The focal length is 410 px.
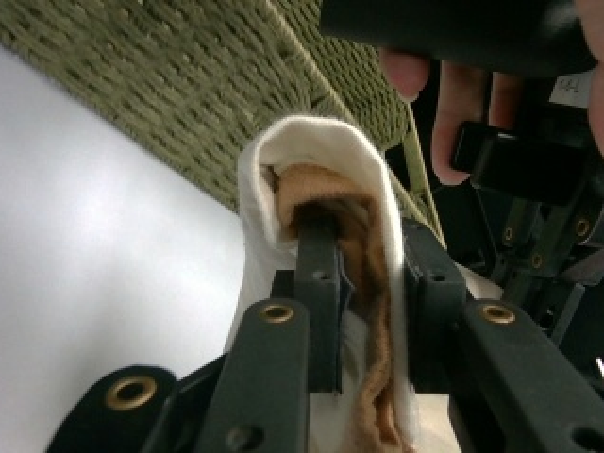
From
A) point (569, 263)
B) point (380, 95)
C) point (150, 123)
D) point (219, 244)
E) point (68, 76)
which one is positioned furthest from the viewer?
point (380, 95)

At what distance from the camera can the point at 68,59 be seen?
8.58 inches

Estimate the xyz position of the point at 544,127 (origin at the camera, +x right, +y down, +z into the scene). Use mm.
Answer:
(82, -34, 134)

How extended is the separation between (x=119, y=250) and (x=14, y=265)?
52 mm

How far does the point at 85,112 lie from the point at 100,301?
0.11m

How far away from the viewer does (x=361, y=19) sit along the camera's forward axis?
0.11 metres

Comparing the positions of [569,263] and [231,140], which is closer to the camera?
[569,263]

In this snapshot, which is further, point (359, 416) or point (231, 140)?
point (231, 140)

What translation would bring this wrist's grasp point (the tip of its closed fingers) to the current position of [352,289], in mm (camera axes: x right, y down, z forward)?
(-4, 8, -20)

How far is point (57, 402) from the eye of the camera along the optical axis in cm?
17.7

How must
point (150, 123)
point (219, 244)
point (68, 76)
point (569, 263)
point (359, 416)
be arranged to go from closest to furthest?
1. point (359, 416)
2. point (569, 263)
3. point (68, 76)
4. point (150, 123)
5. point (219, 244)

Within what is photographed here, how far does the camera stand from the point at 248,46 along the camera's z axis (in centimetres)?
21.8

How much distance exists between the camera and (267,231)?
0.11m

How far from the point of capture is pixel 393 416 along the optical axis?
0.08 metres

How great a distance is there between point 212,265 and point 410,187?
281 millimetres

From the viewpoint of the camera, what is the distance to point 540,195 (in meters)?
0.12

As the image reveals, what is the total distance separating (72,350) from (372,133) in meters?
0.44

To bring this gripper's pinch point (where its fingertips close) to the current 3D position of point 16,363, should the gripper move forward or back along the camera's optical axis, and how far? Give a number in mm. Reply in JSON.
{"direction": "forward", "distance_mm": 59}

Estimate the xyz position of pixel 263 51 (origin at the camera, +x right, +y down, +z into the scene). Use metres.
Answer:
(-0.020, -0.093, 0.220)

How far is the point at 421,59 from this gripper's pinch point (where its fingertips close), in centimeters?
6.1

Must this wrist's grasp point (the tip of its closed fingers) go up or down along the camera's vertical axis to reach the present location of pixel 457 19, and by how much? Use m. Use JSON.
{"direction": "up", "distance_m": 0.062}

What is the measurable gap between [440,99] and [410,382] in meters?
0.10

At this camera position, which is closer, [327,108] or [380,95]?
[327,108]

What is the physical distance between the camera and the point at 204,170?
0.28 metres

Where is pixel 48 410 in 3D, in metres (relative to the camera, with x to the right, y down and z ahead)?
(-0.104, 0.075, 0.173)

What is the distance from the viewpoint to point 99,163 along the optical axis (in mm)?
237

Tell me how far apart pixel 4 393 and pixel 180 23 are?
0.18m
